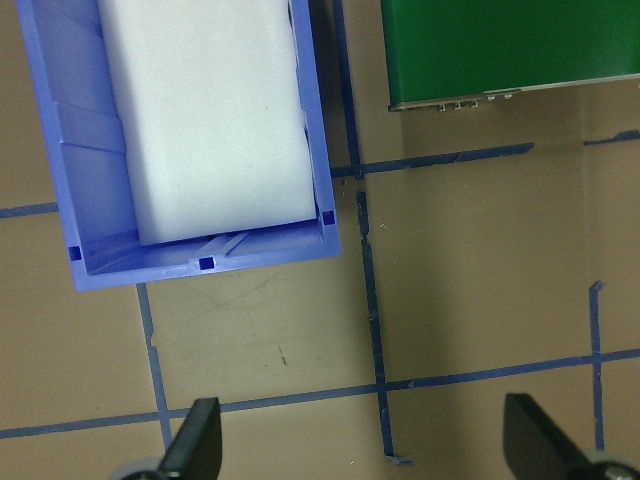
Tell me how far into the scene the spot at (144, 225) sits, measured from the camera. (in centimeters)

~44.4 centimeters

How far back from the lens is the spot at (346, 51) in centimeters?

~45.6 centimeters

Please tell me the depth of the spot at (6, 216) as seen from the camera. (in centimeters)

~47.5 centimeters

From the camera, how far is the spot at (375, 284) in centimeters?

~49.0 centimeters

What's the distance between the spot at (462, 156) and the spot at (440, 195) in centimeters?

~4.5 centimeters

